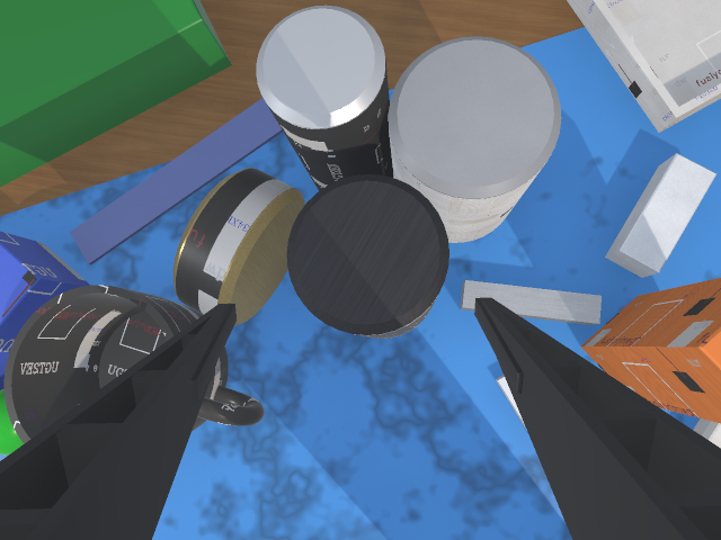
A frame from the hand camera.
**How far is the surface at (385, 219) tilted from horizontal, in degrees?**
0°

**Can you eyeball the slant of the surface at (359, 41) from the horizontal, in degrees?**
0°

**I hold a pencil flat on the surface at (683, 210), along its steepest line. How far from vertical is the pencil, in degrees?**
90°

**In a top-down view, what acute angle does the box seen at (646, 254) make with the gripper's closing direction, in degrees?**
57°

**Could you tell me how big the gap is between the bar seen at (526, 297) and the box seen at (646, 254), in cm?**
2.6cm

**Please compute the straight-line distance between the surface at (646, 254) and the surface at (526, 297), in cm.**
6.8cm

